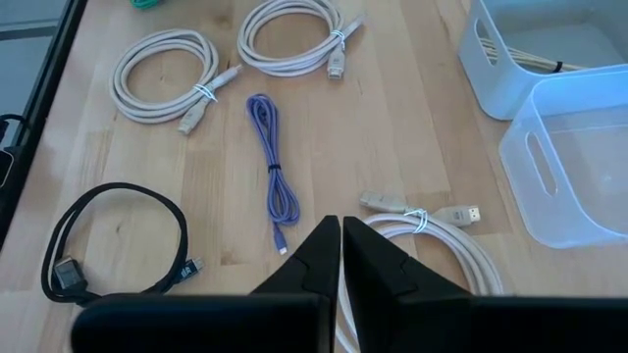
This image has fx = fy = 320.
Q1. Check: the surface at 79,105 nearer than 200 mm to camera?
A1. No

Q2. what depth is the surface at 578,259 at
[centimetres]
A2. It's about 28.8 cm away.

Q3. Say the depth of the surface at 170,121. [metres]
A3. Around 0.383 m.

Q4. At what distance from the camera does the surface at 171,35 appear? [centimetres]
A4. Estimated at 43.3 cm.

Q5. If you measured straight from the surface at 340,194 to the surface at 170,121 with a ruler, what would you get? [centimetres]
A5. It's about 22.4 cm.

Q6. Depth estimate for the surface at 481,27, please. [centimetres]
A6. Somewhere near 33.6 cm.

